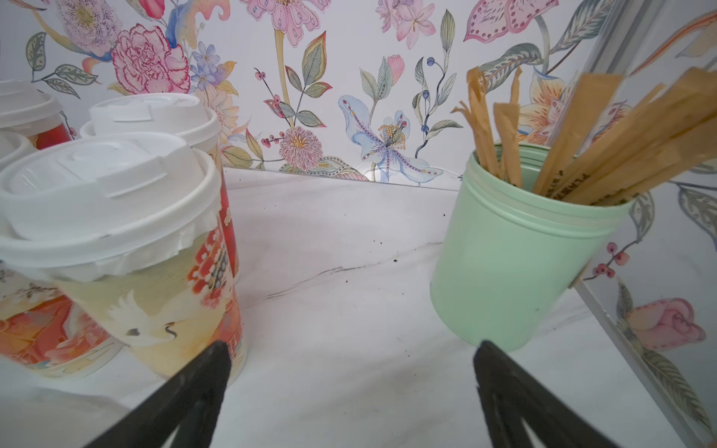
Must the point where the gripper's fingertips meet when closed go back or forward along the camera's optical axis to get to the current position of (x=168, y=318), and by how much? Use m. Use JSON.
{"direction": "forward", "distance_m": 0.037}

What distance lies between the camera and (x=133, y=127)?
0.164 meters

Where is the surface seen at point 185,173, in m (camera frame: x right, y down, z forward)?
(-0.076, -0.018, 0.116)

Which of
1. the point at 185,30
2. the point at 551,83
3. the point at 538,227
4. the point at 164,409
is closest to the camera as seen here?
the point at 164,409

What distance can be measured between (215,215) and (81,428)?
0.197 meters

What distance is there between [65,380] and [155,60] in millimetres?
499

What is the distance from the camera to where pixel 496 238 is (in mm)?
193

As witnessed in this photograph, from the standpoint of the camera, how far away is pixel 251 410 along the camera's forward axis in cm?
19.5

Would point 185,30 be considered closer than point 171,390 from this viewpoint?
No

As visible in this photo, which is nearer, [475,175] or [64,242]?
[64,242]

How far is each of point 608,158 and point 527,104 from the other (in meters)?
0.333

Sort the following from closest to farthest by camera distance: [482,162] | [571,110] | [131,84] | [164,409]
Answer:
[164,409]
[571,110]
[482,162]
[131,84]

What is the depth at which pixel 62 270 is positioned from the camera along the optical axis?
0.321 ft

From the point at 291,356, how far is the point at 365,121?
389mm

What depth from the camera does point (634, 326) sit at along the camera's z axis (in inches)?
11.78

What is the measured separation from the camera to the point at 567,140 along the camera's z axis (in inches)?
5.89

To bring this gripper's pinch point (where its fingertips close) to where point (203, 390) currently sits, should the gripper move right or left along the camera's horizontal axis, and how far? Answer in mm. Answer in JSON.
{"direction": "left", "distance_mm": 48}

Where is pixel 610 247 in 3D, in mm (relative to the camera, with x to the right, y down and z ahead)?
(353, 42, 339)

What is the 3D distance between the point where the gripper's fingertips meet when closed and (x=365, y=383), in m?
0.145

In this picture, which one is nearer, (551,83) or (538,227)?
(538,227)

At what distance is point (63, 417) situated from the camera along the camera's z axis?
7.30 inches

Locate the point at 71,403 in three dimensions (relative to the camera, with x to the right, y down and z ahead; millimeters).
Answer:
(-213, 135, 192)

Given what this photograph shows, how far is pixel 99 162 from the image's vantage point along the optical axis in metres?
0.114

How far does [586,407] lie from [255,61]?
23.53 inches

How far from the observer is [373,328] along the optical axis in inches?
9.91

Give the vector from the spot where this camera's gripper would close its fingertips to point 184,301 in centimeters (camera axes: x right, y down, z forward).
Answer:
(-8.9, -0.8, 3.9)

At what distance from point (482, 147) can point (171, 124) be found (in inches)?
8.68
